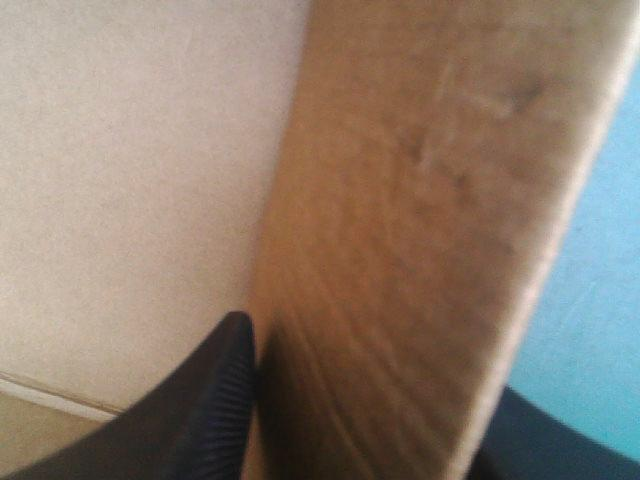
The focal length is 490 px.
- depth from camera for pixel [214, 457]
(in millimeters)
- That's 82 mm.
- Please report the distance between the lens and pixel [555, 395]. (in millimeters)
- Approximately 168 mm.
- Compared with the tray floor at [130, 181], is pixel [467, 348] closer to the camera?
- yes
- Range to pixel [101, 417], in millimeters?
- About 174 mm from the camera.
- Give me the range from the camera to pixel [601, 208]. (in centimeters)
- Somewhere near 15.4 cm.
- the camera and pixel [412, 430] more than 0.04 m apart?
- yes
